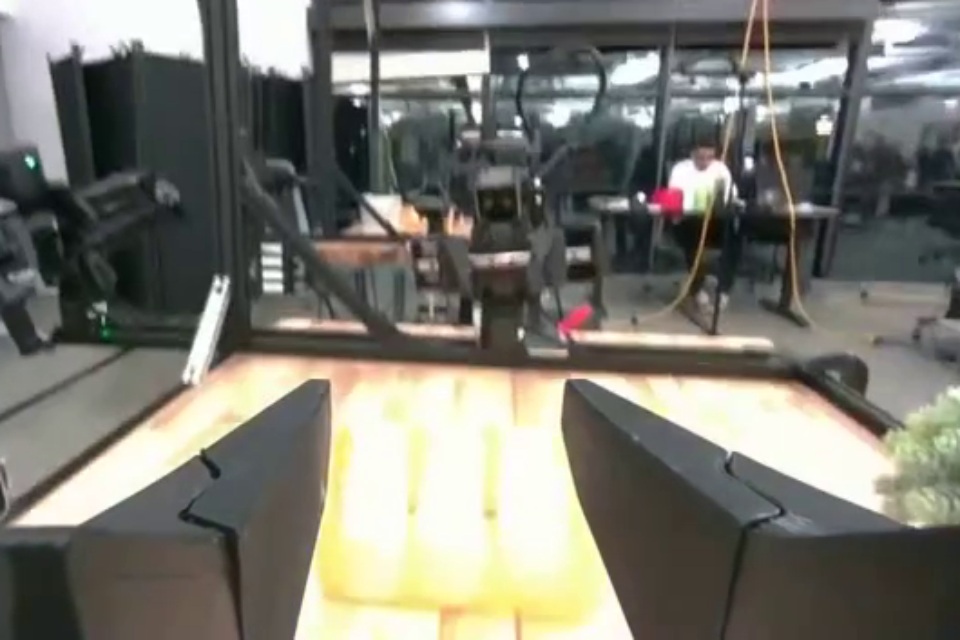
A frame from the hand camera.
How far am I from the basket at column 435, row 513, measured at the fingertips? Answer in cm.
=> Close to 25 cm.
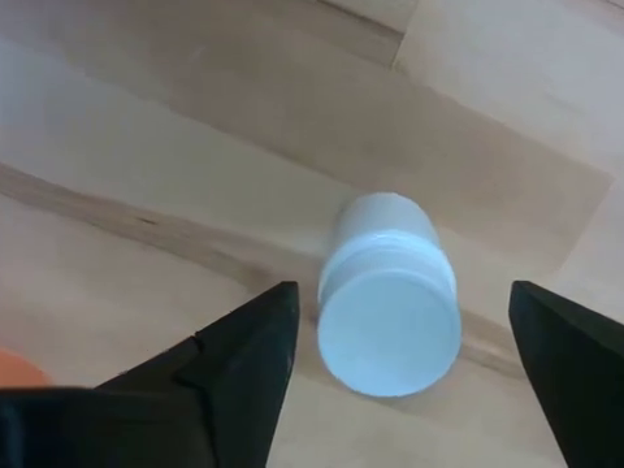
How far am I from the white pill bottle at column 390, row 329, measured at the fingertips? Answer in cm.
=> Close to 1 cm.
